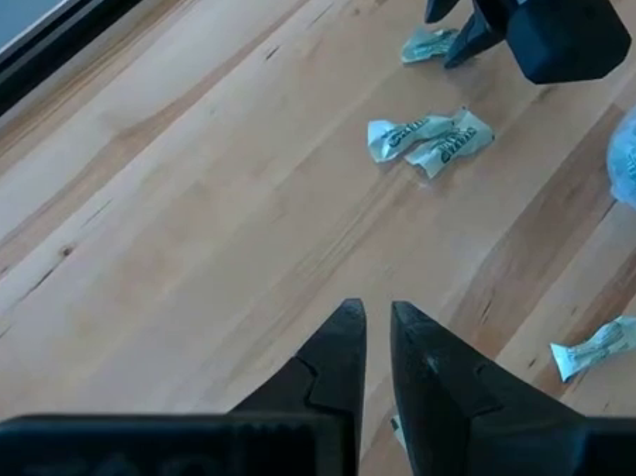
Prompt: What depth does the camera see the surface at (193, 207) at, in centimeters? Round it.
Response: 31cm.

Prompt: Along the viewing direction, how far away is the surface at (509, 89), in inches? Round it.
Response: I'd say 13in.

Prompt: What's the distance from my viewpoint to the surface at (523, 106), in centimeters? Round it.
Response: Around 32cm.

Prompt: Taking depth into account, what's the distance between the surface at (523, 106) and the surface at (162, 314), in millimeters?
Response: It comes to 286mm.

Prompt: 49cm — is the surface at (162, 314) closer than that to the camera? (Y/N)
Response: Y

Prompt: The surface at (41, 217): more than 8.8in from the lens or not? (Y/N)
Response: Y

